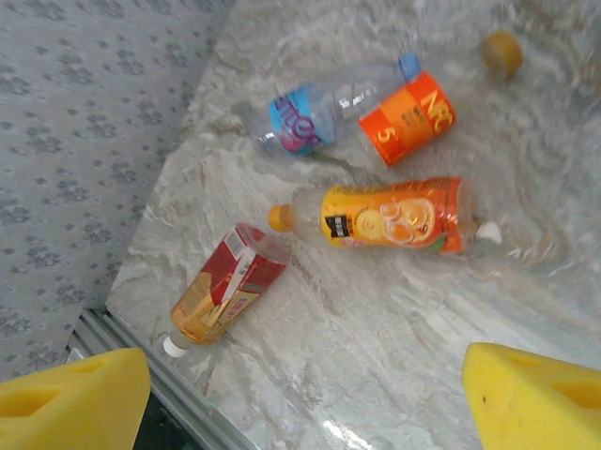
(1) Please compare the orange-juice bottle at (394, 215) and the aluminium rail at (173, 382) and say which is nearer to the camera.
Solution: orange-juice bottle
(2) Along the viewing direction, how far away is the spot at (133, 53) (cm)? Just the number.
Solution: 60.1
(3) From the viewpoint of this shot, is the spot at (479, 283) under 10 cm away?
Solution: no
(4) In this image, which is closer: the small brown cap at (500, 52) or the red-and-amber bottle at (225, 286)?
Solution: small brown cap
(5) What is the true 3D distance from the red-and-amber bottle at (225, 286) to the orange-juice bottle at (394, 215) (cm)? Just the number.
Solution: 19.5
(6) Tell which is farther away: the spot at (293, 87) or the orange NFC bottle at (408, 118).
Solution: spot at (293, 87)
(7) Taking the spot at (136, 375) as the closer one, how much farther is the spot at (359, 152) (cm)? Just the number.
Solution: 32.9
